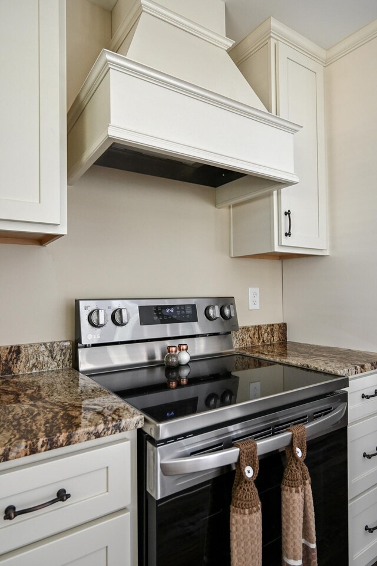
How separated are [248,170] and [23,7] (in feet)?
2.83

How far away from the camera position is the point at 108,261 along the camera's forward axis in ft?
5.01

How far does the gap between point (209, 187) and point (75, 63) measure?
80 centimetres

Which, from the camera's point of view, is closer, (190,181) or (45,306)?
(45,306)

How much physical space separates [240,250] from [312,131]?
71 cm

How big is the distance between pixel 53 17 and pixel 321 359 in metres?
1.57

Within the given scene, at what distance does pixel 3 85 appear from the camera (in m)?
1.00

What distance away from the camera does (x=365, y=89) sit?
1.73 meters

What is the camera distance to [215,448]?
0.95 m

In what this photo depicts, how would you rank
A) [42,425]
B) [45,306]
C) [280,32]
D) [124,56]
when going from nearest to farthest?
[42,425] < [124,56] < [45,306] < [280,32]

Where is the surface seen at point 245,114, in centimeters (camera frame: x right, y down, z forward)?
(21, -63, 135)

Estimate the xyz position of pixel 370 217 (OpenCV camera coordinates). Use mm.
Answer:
(870, -312, 1716)

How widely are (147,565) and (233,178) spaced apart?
1485mm

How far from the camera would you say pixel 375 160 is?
1.69 m

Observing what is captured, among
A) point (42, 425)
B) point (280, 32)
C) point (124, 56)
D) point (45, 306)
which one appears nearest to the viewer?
point (42, 425)

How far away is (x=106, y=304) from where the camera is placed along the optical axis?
141cm

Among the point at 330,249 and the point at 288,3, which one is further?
the point at 330,249

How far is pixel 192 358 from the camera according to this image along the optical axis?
5.35 ft

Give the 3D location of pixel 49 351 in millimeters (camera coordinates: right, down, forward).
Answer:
(-525, 259, 1351)

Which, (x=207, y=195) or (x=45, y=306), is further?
(x=207, y=195)

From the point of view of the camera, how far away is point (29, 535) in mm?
752

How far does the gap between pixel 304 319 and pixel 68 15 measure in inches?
72.1

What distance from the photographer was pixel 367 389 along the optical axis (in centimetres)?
146
